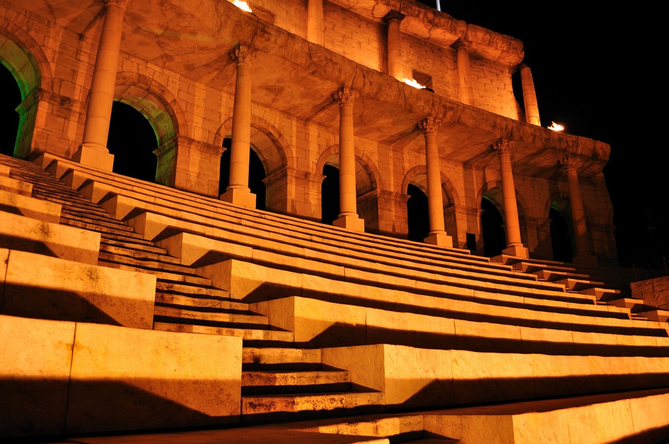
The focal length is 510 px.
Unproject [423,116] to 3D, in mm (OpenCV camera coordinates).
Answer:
(3506, -4148, 19922)

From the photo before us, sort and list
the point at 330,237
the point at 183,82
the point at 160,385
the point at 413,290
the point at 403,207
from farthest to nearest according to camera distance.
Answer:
1. the point at 403,207
2. the point at 183,82
3. the point at 330,237
4. the point at 413,290
5. the point at 160,385

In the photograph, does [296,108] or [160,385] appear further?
[296,108]

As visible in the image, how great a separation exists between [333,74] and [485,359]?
14.0m

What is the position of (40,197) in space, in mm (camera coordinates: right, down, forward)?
(-3830, -320, 6609)

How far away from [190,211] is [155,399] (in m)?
6.44

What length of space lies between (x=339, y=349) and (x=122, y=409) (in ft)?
6.38

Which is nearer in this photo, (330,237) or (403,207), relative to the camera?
(330,237)

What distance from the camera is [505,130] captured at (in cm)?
2139

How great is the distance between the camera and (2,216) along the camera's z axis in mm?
3977

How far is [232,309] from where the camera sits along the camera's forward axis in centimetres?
495

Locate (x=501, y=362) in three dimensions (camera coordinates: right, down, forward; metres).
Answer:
(1.69, 1.42, 5.14)

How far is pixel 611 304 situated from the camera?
538 inches

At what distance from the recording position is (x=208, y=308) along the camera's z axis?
4.78 m

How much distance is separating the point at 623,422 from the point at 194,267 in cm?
462

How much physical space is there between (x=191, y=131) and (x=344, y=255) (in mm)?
10342

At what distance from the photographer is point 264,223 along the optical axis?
11.1 m

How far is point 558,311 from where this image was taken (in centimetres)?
1024

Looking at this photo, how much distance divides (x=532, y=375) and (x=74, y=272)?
14.7 ft

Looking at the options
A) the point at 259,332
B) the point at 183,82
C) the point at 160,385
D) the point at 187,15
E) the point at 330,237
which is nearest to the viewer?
the point at 160,385

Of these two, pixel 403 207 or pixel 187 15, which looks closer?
pixel 187 15

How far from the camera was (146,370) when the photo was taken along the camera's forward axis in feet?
9.80

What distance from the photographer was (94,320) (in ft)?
11.7
